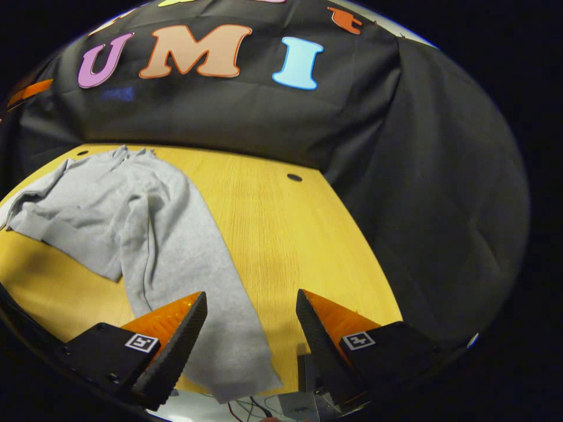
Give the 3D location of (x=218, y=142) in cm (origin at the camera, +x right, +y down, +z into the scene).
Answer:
(-22.3, -29.2, 62.6)

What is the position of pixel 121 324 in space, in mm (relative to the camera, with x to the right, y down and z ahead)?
(-179, 154, 117)

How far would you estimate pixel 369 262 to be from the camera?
0.362m

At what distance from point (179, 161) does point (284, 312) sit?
0.543m

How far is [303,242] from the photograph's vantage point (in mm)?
355

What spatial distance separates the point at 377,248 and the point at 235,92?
86.7cm

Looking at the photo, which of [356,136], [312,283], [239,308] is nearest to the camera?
[239,308]

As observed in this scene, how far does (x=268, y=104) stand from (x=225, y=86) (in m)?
0.170

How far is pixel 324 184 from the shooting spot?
651 millimetres

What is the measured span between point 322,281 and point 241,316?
0.150 m

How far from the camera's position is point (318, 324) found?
0.293 feet

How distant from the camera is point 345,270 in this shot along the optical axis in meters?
0.323

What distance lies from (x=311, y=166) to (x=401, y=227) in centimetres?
45.8

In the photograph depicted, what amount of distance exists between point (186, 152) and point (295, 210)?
45.6 centimetres

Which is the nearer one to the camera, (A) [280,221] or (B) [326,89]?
(A) [280,221]

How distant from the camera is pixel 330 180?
79.5cm

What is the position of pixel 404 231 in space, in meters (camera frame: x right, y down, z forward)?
(0.476, 0.081, 0.603)

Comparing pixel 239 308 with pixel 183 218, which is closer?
pixel 239 308

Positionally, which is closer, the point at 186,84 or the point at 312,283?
the point at 312,283

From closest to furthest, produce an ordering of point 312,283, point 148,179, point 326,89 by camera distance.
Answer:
point 312,283, point 148,179, point 326,89

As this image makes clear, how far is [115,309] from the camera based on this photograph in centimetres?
12.9

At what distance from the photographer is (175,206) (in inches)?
11.58

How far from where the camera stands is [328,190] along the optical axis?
0.612m
